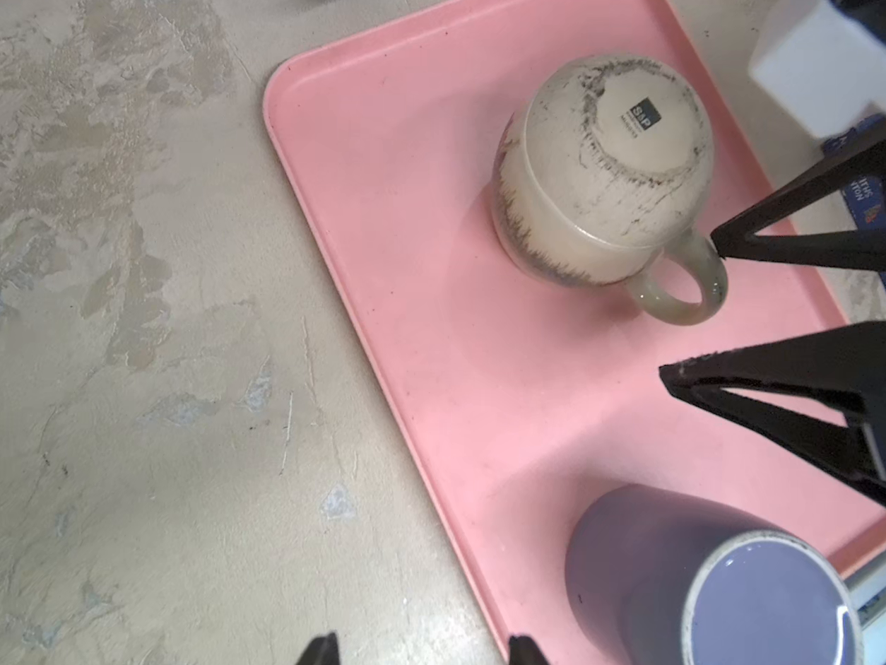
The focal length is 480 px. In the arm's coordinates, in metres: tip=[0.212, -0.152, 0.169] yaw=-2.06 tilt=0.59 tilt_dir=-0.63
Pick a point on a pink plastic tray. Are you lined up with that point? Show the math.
Pink plastic tray: pixel (538, 412)
Going straight down, the gripper lands at: (389, 488)
Offset right in the picture: about 0.083 m
Offset up in the picture: about 0.037 m
Picture right, in the arm's axes = (cos(yaw), sin(yaw)) = (cos(-2.06), sin(-2.06)) = (-0.470, -0.883)
Picture up, in the arm's axes = (-sin(yaw), cos(yaw)) = (0.883, -0.470)
Move = offset right * picture right + offset up * picture up = 0.083 * (-0.470, -0.883) + 0.037 * (0.883, -0.470) = (-0.006, -0.091) m
Target = tip + move = (0.212, -0.152) + (-0.006, -0.091) = (0.206, -0.243) m
Length of the move = sqrt((-0.006)^2 + (-0.091)^2) = 0.091 m
Lined up (within 0.02 m)? 0.091 >= 0.02, so no
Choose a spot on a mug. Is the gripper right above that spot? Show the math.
Mug: pixel (603, 165)
Going straight down, the gripper lands at: (389, 488)
Offset right in the picture: about 0.085 m
Offset up in the picture: about 0.131 m
Picture right, in the arm's axes = (cos(yaw), sin(yaw)) = (cos(-2.06), sin(-2.06)) = (-0.470, -0.883)
Picture up, in the arm's axes = (-sin(yaw), cos(yaw)) = (0.883, -0.470)
Move = offset right * picture right + offset up * picture up = 0.085 * (-0.470, -0.883) + 0.131 * (0.883, -0.470) = (0.076, -0.137) m
Target = tip + move = (0.212, -0.152) + (0.076, -0.137) = (0.288, -0.289) m
Length of the move = sqrt(0.076^2 + (-0.137)^2) = 0.157 m
Lined up (within 0.02 m)? 0.157 >= 0.02, so no
